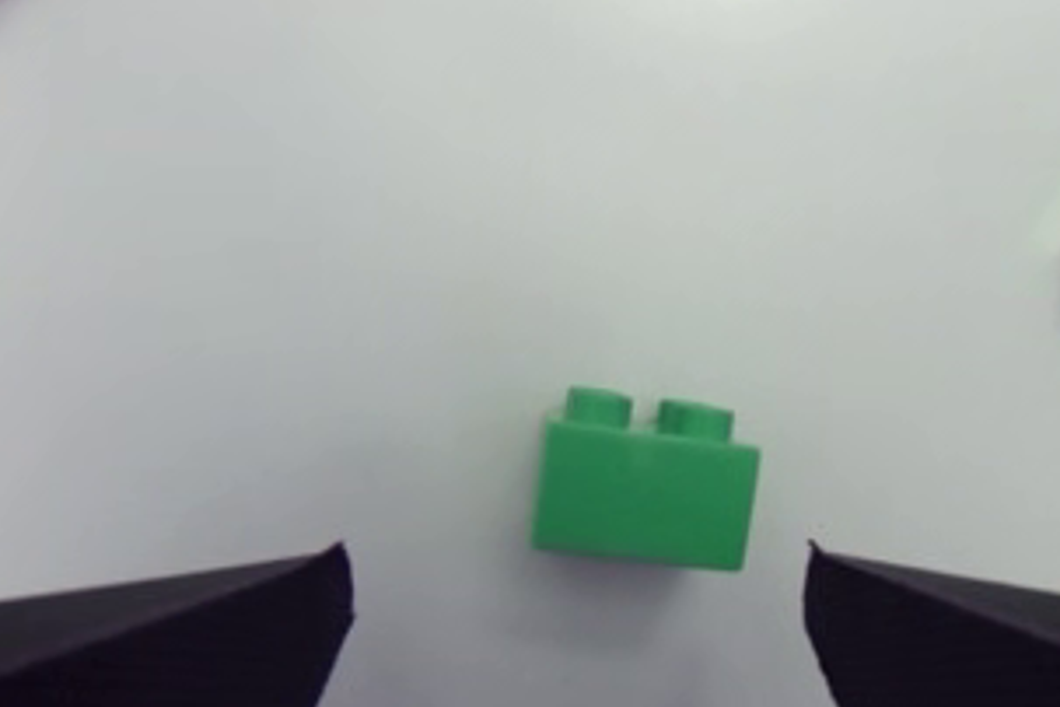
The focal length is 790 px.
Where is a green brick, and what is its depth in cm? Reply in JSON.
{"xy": [645, 477], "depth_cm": 11.3}
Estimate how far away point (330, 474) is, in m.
0.142
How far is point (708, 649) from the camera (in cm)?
14.5
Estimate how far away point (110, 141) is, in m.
0.139
